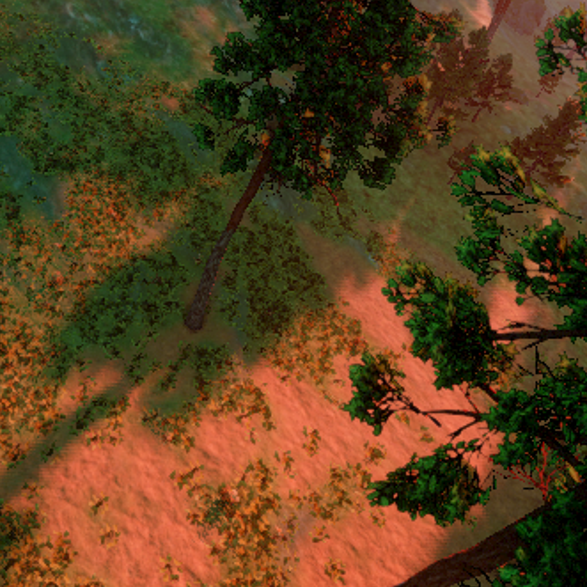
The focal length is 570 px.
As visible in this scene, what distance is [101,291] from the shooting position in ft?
87.1

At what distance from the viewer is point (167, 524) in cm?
2221

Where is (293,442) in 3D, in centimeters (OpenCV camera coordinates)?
(-22, 630, 2645)

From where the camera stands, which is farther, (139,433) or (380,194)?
(380,194)

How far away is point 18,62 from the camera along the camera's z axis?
30.0 metres

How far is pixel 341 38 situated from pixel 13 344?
59.8 ft

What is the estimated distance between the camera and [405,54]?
16.5m

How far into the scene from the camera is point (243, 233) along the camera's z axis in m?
32.5

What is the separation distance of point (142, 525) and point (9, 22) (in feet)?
96.9

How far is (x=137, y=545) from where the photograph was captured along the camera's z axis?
70.1ft

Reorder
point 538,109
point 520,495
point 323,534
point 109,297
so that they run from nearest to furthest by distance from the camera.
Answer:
point 323,534 → point 109,297 → point 520,495 → point 538,109

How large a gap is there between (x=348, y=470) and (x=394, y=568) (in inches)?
150

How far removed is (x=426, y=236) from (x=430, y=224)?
54.2 inches

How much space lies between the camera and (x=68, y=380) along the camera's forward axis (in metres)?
23.8

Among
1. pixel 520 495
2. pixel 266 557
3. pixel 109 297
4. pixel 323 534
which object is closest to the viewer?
pixel 266 557

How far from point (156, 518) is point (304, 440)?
7437mm

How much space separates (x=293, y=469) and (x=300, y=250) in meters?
13.1

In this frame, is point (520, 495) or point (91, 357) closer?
point (91, 357)

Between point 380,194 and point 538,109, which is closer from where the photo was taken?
point 380,194

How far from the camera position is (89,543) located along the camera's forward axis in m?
20.7

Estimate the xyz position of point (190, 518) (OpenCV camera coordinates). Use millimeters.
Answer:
(-4057, 8331, 22698)

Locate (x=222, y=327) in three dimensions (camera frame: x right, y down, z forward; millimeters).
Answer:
(-3609, 1543, 28255)

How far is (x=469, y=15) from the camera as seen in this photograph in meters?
65.7
